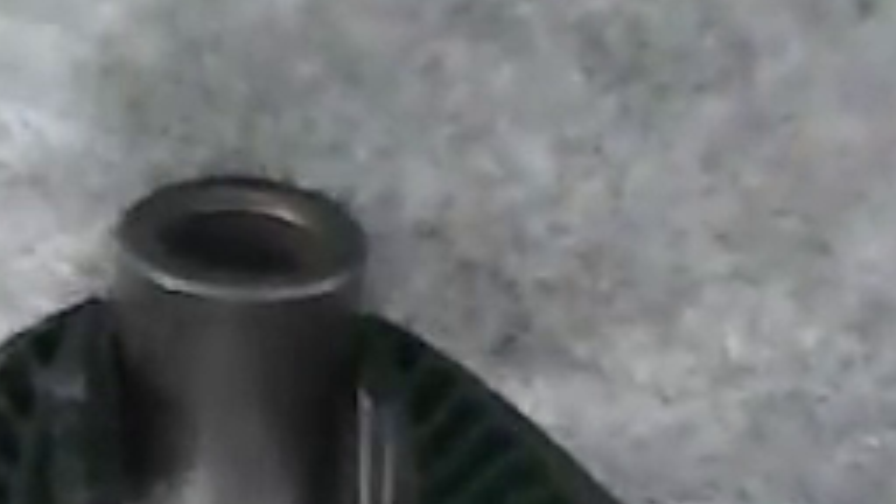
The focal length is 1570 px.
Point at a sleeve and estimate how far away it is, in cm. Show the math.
Location: (232, 285)
Edge pixels: (113, 418), (347, 438)
Size in pixels = sqrt((347 - 113)**2 + (438 - 418)**2) = 235 px
Physical size ~ 1.7 cm
Distance = focal length * physical size / size in pixels = 1570 * 1.7 / 235 = 11.4 cm
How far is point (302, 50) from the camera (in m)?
0.115
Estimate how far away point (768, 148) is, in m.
0.117
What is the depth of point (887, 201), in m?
0.118
